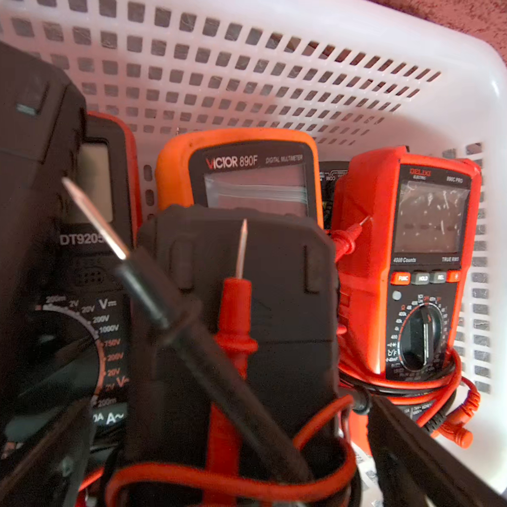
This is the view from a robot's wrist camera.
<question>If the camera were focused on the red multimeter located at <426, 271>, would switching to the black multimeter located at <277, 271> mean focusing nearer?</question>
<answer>yes</answer>
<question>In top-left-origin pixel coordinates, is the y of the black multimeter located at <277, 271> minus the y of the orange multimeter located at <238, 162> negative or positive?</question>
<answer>positive</answer>
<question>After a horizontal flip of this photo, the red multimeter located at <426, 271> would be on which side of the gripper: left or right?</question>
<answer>left</answer>
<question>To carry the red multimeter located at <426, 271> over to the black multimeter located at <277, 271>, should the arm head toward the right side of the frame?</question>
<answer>no</answer>
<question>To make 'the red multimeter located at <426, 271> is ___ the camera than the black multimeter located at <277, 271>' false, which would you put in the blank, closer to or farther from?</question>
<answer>closer to</answer>
